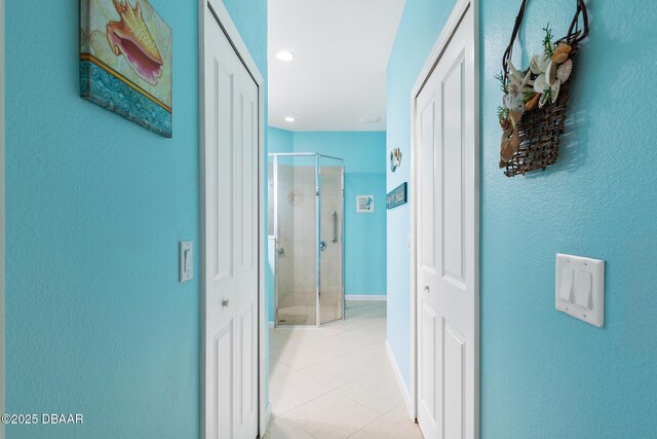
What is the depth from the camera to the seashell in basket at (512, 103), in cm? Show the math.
Opposite edges: (504, 102), (524, 102)
Physical size across the line of sight: about 4.6 cm
Size in pixels = 524 - 504 = 20 px
Focal length: about 320 px
Depth = focal length * physical size / size in pixels = 320 * 4.6 / 20 = 73.6 cm
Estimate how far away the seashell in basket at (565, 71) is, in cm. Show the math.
Opposite edges: (569, 59), (560, 82)
Physical size across the line of sight: about 4.9 cm
Size in pixels = sqrt((569 - 560)^2 + (82 - 59)^2) = 25 px
Depth = focal length * physical size / size in pixels = 320 * 4.9 / 25 = 62.7 cm
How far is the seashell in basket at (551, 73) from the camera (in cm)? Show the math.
Opposite edges: (551, 61), (549, 86)
Physical size across the line of sight: about 5.1 cm
Size in pixels = sqrt((551 - 549)^2 + (86 - 61)^2) = 25 px
Depth = focal length * physical size / size in pixels = 320 * 5.1 / 25 = 65.3 cm
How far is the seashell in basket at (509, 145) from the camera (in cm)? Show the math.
Opposite edges: (517, 128), (504, 163)
Physical size across the line of sight: about 9.1 cm
Size in pixels = sqrt((517 - 504)^2 + (163 - 128)^2) = 37 px
Depth = focal length * physical size / size in pixels = 320 * 9.1 / 37 = 78.7 cm
